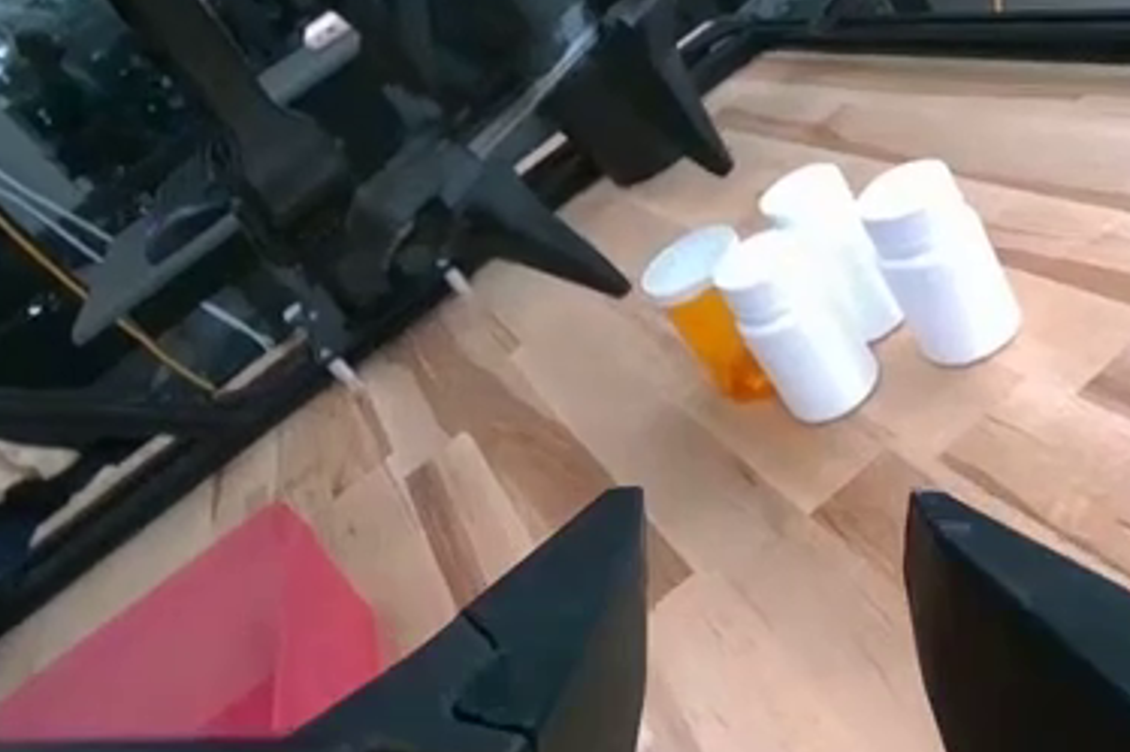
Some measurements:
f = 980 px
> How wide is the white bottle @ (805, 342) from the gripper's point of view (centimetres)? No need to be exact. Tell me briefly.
The breadth of the white bottle @ (805, 342) is about 3 centimetres.
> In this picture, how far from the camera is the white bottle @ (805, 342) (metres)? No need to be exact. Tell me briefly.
In this image, the depth of the white bottle @ (805, 342) is roughly 0.37 metres.
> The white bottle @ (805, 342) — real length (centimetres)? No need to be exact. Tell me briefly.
Taking its longest dimension, the white bottle @ (805, 342) measures about 8 centimetres.
